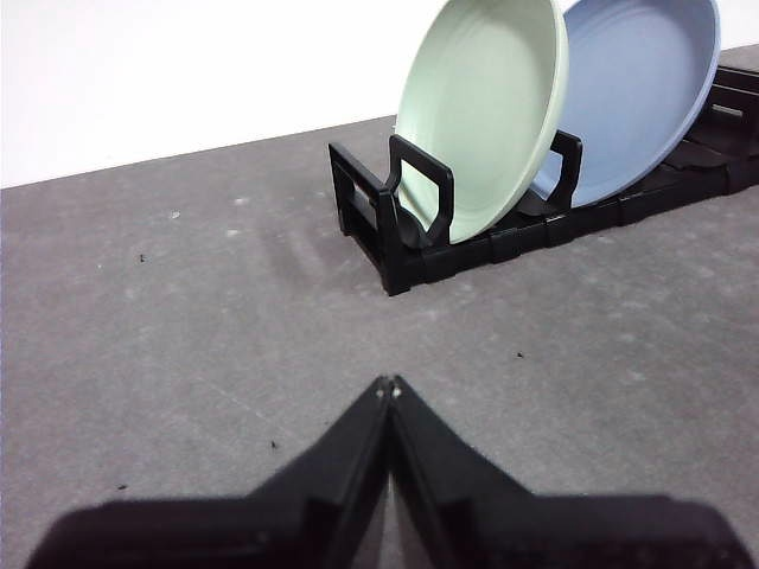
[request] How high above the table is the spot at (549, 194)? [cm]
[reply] 3.0 centimeters
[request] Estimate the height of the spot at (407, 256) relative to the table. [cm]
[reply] 1.8 centimeters
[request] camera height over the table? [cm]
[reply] 21.2 centimeters
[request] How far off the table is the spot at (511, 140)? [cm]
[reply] 8.4 centimeters
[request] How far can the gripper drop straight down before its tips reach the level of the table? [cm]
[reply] 11.7 centimeters
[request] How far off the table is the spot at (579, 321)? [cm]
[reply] 0.0 centimeters
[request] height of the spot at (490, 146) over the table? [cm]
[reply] 7.4 centimeters
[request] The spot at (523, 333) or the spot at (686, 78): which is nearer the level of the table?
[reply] the spot at (523, 333)
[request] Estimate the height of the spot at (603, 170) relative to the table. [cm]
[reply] 4.5 centimeters
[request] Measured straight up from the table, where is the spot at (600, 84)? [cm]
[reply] 9.0 centimeters
